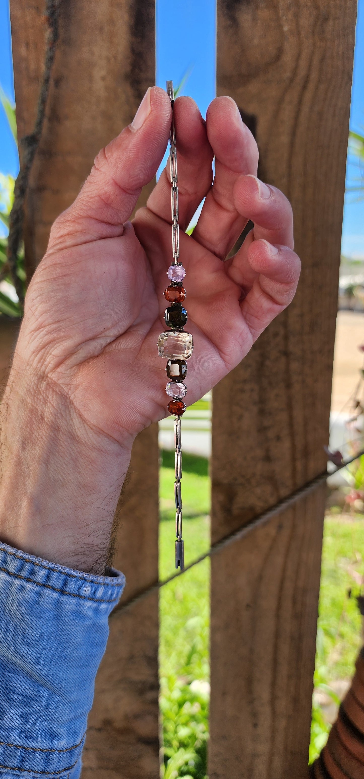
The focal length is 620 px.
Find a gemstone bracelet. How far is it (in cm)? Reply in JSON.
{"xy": [176, 338], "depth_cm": 22.9}
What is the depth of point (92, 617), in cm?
24.8
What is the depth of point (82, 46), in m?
0.282
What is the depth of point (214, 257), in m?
0.268
